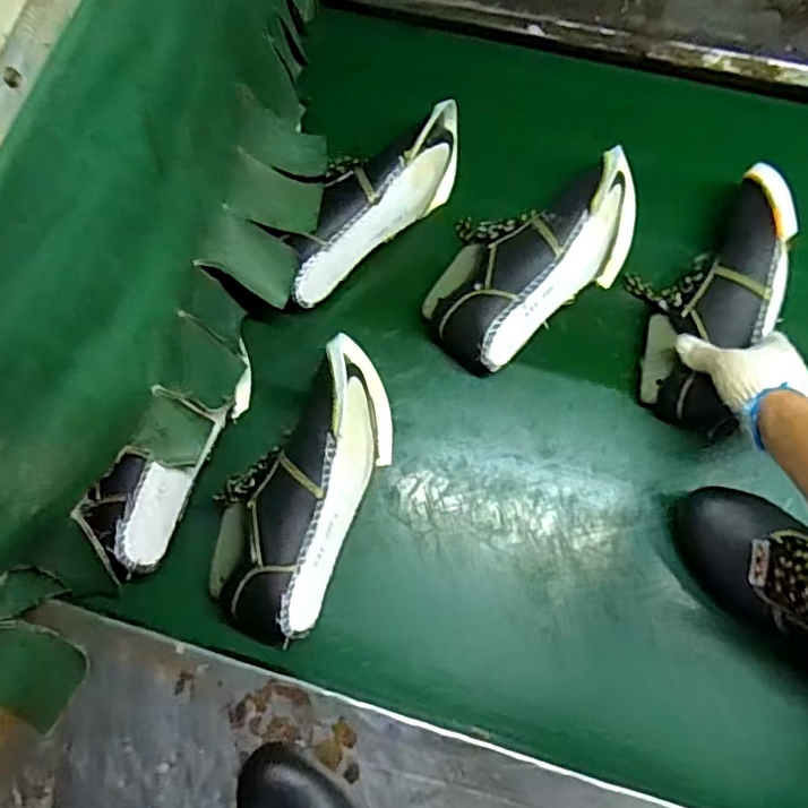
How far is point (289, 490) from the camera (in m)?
0.62
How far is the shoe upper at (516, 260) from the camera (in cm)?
73.0
